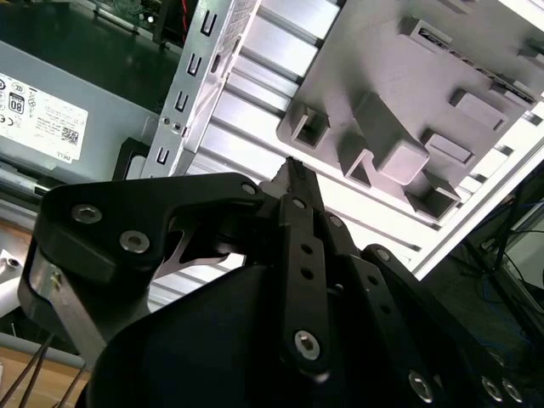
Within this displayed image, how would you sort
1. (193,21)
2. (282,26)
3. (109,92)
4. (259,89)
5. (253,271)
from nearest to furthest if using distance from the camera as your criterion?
(253,271), (193,21), (109,92), (282,26), (259,89)

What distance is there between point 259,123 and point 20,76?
0.721 ft

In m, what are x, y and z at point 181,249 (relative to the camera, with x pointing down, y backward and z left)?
(0.014, -0.102, 0.027)

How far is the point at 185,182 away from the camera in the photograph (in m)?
0.10

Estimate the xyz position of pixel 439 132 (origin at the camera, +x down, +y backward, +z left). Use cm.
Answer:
(-7.5, -35.8, -18.1)

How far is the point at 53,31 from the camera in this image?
0.968 feet

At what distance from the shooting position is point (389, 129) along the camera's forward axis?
0.25 m

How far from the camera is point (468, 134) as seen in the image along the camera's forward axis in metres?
0.36

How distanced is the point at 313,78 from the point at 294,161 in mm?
208

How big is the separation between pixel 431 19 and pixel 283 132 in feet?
0.57

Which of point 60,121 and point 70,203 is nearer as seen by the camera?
point 70,203

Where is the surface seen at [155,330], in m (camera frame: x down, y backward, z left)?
(0.024, -0.062, 0.021)

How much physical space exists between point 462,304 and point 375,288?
185.3cm

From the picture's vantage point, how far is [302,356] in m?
0.06

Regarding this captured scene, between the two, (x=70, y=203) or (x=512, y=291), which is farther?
(x=512, y=291)

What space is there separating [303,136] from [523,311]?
1043 millimetres

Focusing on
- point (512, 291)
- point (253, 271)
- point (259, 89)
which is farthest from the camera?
point (512, 291)

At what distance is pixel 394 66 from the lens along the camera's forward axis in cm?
32.7

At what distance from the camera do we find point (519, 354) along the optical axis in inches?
72.94

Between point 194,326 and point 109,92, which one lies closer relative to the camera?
point 194,326

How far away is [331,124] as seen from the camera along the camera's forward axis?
0.36 metres

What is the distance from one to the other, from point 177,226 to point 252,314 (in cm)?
3.5

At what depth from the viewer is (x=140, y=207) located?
8.5cm
